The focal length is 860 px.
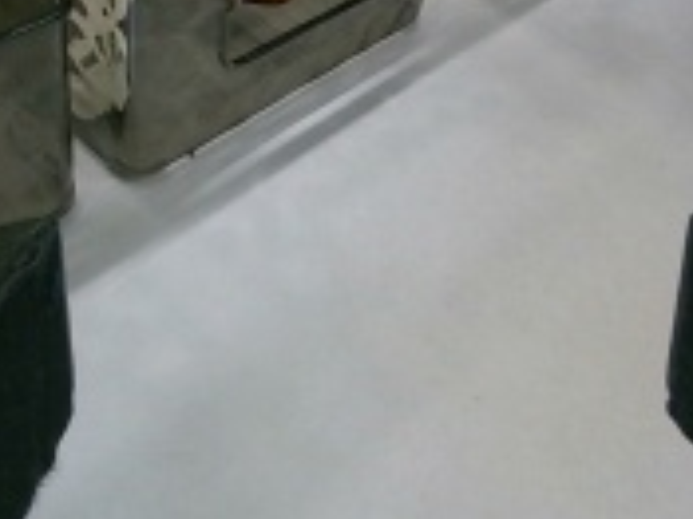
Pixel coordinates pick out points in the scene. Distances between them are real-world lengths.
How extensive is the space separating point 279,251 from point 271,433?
60 millimetres

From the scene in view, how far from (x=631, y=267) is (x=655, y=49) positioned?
12.6 centimetres

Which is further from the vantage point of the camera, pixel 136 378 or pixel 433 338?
pixel 433 338

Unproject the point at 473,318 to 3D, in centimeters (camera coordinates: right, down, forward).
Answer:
(3.8, 1.7, 26.3)

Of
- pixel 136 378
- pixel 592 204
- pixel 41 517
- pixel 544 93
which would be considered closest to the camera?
pixel 41 517

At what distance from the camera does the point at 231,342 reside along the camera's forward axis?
24.1 centimetres

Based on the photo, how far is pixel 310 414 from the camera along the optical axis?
23.3 centimetres

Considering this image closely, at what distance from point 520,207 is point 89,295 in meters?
0.144

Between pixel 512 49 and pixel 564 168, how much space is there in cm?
6.5

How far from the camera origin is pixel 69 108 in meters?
0.223

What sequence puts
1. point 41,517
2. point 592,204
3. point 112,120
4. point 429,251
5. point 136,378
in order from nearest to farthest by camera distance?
point 41,517, point 136,378, point 112,120, point 429,251, point 592,204

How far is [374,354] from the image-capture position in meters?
0.248

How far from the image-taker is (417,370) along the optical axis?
0.247m

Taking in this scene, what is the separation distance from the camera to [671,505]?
0.238 meters

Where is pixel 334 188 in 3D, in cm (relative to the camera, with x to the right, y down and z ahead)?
(-0.4, -2.4, 28.3)

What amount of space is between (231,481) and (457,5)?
227mm

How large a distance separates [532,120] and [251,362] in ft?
0.493

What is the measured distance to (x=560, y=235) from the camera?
0.290 meters

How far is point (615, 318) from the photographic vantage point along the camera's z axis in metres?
0.273

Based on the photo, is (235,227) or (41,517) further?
(235,227)

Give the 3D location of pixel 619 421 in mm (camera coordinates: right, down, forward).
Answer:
(77, 46, 250)

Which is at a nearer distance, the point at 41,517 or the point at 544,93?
the point at 41,517

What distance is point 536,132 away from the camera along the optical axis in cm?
31.9
